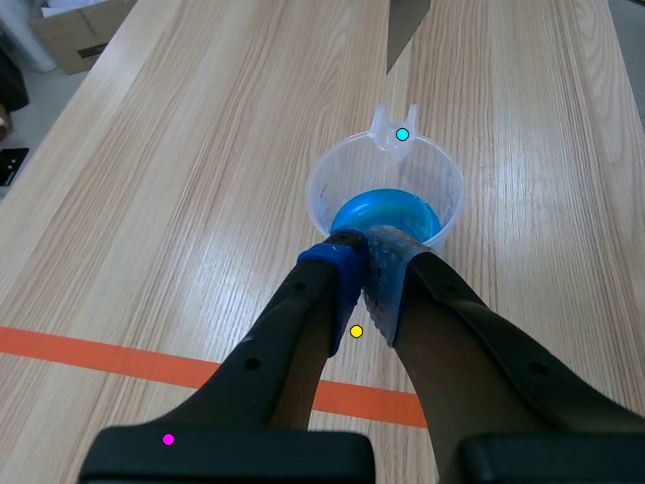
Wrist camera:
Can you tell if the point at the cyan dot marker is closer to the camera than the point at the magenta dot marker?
nope
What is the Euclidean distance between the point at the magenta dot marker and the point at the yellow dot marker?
Roughly 247 millimetres.
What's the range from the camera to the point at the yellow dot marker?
281 millimetres.
